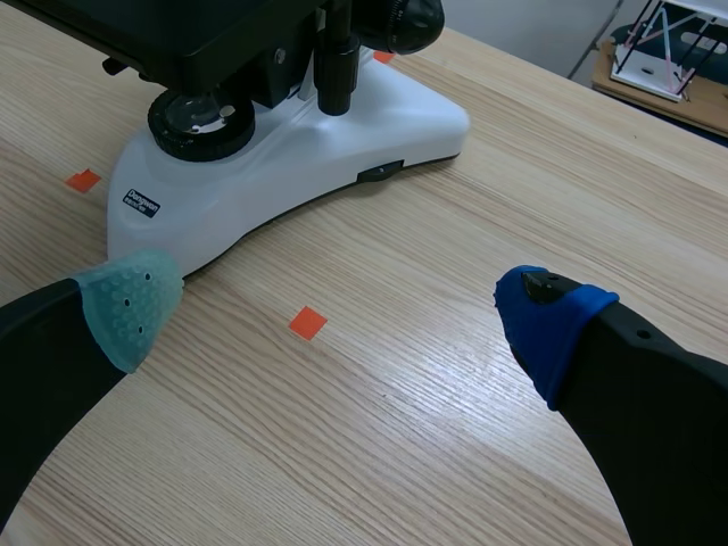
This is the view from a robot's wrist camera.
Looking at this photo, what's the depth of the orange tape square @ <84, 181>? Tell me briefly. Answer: The orange tape square @ <84, 181> sits about 345 millimeters away.
